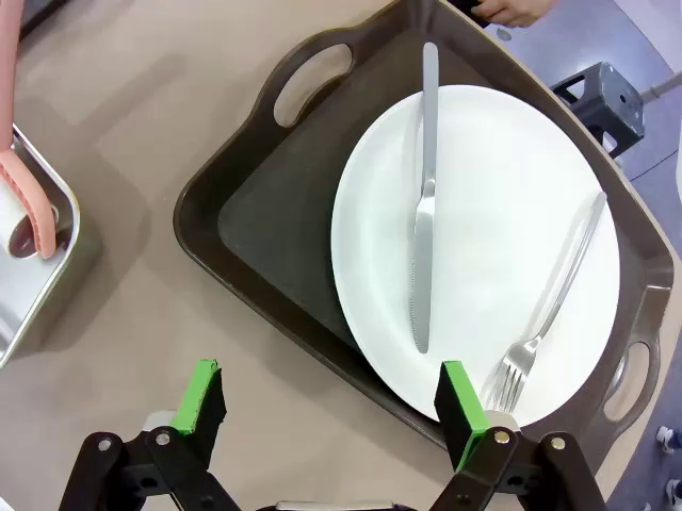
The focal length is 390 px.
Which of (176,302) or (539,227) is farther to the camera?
(539,227)

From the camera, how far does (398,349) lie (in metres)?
0.231

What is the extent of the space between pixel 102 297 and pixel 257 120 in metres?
0.152

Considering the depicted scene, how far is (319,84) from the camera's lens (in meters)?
0.267

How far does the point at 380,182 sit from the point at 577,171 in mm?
180

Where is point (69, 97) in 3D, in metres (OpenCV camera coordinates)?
(-0.210, -0.126, 0.225)

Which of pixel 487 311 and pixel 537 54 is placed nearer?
pixel 487 311

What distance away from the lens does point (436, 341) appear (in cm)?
24.4

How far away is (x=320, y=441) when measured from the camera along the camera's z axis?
9.27 inches

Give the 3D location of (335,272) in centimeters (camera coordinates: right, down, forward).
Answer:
(-0.5, 0.6, 22.5)

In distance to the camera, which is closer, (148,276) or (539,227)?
(148,276)

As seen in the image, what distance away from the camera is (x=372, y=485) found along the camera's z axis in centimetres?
23.8

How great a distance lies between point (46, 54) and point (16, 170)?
154 mm

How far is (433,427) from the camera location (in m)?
0.227

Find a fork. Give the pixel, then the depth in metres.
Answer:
(517, 367), 0.253 metres

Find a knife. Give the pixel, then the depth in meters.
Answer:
(425, 201), 0.246 meters

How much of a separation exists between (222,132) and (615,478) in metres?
0.488

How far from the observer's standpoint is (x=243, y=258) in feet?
0.776

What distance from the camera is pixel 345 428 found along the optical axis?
24.0 centimetres
